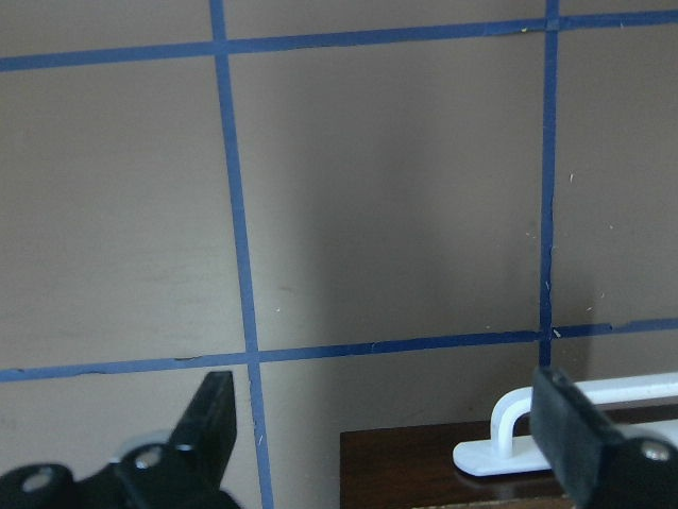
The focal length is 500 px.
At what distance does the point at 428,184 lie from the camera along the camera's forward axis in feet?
1.245

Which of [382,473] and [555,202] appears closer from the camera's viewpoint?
[382,473]

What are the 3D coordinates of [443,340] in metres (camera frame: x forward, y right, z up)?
(0.402, 0.085, -0.070)

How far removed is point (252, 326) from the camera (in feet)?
1.311

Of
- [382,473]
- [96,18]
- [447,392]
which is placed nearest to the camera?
[382,473]

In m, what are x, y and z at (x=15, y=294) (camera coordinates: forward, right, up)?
(0.394, -0.255, -0.032)

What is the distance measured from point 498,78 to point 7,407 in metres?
0.470

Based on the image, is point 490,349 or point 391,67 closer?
point 391,67

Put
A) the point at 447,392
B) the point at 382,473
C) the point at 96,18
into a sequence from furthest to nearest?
the point at 447,392, the point at 96,18, the point at 382,473

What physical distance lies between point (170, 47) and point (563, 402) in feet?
1.153

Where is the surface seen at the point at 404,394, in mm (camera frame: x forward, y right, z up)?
(411, 54, -116)

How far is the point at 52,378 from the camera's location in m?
0.407

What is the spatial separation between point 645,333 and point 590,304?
5.4 centimetres

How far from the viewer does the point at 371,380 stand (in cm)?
40.8

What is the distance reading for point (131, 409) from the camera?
41.2cm

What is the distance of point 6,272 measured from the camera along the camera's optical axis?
1.282 feet

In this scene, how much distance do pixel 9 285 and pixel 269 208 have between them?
0.214m

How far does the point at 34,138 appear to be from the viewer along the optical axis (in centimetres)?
37.2

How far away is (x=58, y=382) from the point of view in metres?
0.408

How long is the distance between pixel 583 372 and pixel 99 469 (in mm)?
414

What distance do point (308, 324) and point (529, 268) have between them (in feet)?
0.596

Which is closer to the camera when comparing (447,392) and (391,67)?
(391,67)

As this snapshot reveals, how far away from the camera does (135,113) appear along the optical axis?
0.369 m
